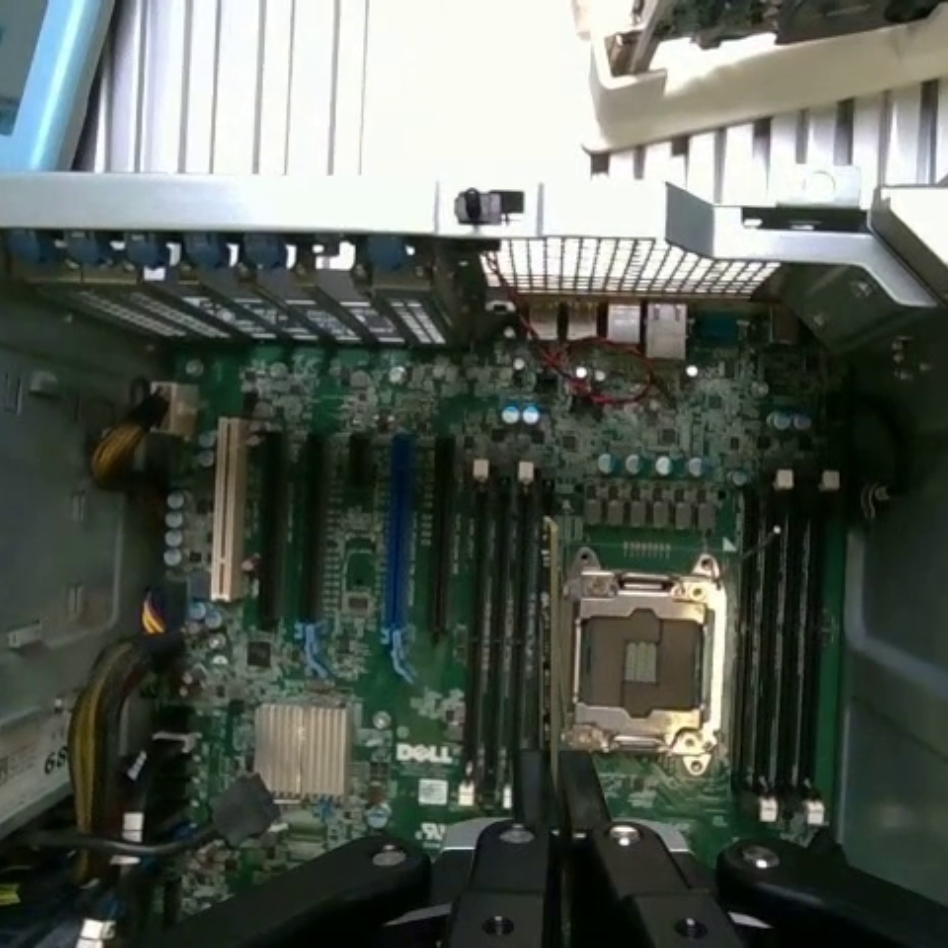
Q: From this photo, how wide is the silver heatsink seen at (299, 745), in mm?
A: Around 45mm across.
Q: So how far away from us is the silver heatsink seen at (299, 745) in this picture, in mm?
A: The camera is 368mm from the silver heatsink seen at (299, 745).
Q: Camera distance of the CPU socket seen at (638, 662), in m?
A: About 0.363m.
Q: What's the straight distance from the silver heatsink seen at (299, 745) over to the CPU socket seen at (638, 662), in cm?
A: 16.6cm
